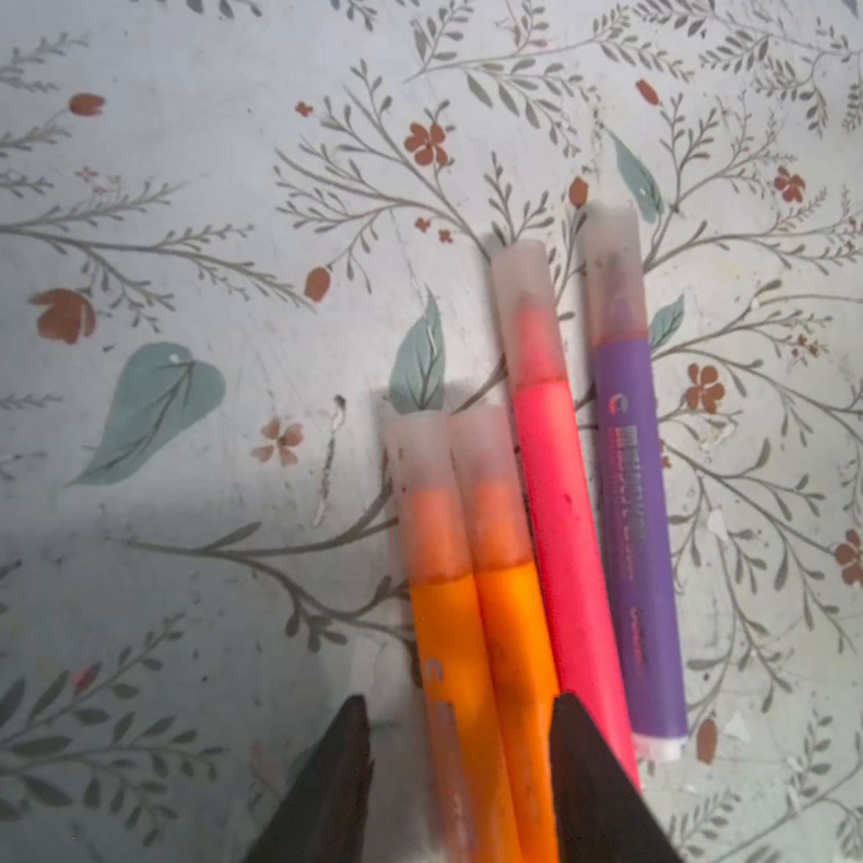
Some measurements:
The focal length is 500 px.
Query: If the translucent pinkish pen cap at (x=617, y=319) drifted to the left in the image and the orange pen at (x=485, y=457) didn't move, would the two get closer horizontally?
Result: yes
Query: Once the picture is rotated 180 degrees, which would have the smaller top-origin y pixel value, the translucent pinkish pen cap at (x=617, y=319) or the orange pen at (x=485, y=457)?
Result: the orange pen
Query: Could the gripper sweep through the whole left half of the photo and hit the translucent pinkish pen cap at (x=617, y=319)?
Result: no
